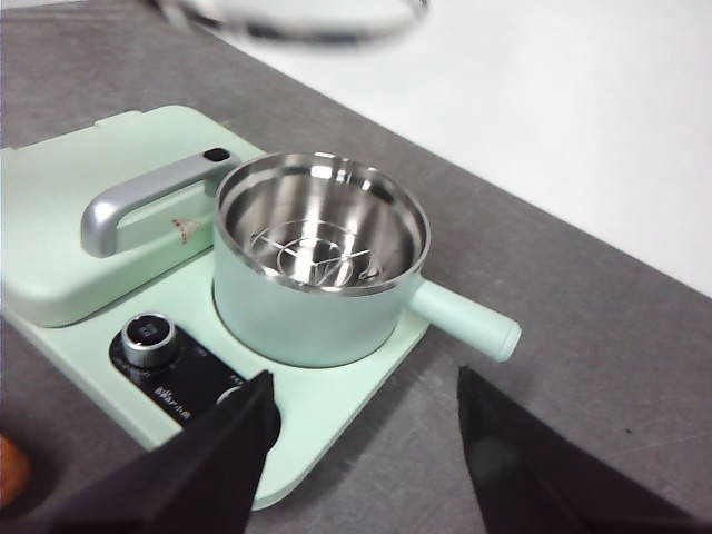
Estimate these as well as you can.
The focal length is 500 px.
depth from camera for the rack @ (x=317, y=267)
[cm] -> 40.3
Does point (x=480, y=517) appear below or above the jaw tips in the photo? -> below
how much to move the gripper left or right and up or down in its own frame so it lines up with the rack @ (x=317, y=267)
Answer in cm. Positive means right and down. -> (-3.9, 7.5)
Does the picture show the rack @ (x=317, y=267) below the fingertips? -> no
